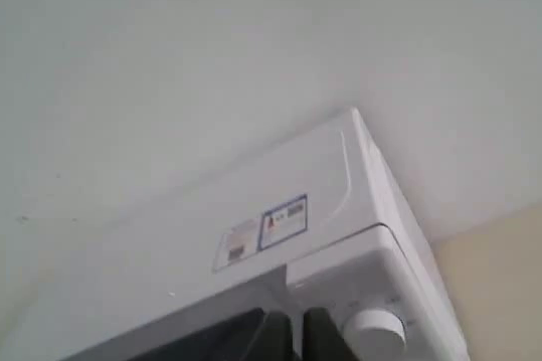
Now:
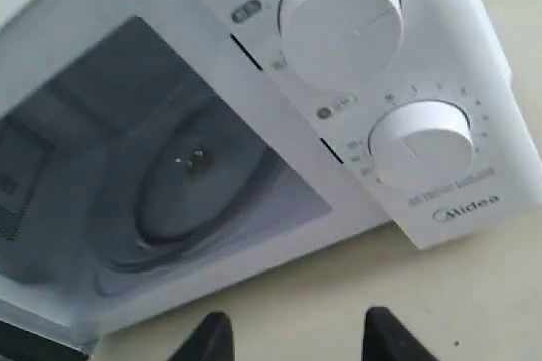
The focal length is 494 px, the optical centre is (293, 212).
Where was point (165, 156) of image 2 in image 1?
[214, 357]
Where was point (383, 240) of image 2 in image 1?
out of view
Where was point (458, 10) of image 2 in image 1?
[431, 333]
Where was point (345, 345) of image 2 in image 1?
out of view
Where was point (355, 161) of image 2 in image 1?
out of view
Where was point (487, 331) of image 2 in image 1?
out of view
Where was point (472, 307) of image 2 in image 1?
out of view
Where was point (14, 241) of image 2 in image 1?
out of view
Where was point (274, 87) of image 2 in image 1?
hidden
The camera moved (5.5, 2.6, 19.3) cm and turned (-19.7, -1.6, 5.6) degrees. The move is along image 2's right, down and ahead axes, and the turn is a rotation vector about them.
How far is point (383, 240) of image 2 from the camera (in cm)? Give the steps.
In image 1: out of view, so can't triangulate
Depth by eye ≈ 37.2 cm
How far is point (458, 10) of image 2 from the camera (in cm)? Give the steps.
In image 1: (431, 333)
Lens distortion: small
Corrected for the turn = (431, 333) rotated by (19.7, 1.6, -5.6) degrees = (446, 147)
Parallax in y = 147 − 10 = 137 px
Pixels from centre = 147 − 212 = -65 px
Depth = (focal length × move down − pixels from centre × move ahead) ÷ parallax = (494 × 2.6 − (-65) × 19.3) ÷ 137 = (1284.4 − (-1254.5)) ÷ 137 = 2538.9 ÷ 137 = 18.5 cm
